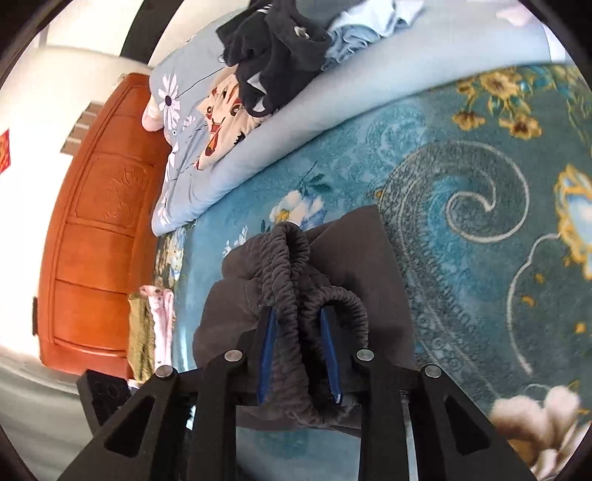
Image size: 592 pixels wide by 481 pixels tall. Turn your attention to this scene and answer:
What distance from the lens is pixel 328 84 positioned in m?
0.219

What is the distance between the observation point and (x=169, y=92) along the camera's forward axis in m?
0.629

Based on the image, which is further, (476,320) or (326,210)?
(326,210)

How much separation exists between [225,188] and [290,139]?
0.180m

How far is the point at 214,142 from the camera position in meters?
0.356

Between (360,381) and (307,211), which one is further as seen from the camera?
(307,211)

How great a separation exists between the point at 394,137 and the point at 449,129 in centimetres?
5.9

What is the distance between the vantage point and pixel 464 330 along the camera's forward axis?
0.119 m

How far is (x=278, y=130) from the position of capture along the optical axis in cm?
28.0

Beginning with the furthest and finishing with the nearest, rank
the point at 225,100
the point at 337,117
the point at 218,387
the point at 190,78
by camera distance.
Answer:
the point at 190,78 > the point at 225,100 > the point at 337,117 > the point at 218,387

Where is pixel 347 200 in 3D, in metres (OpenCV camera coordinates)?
(0.054, -0.056, 0.223)

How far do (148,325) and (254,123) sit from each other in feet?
1.992

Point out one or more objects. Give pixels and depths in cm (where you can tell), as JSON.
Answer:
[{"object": "orange wooden headboard", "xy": [99, 221]}, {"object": "trousers", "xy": [370, 259], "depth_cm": 15.8}, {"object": "bunched waistband", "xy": [292, 266], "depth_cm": 14.0}, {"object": "blanket", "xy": [462, 221], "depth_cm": 13.6}]

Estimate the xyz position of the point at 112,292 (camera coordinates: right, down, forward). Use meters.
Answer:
(-0.803, 0.163, 0.752)

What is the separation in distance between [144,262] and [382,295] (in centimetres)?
105.1

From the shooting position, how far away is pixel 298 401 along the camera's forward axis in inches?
3.71

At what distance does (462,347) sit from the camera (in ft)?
0.383

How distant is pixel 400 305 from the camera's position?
149mm
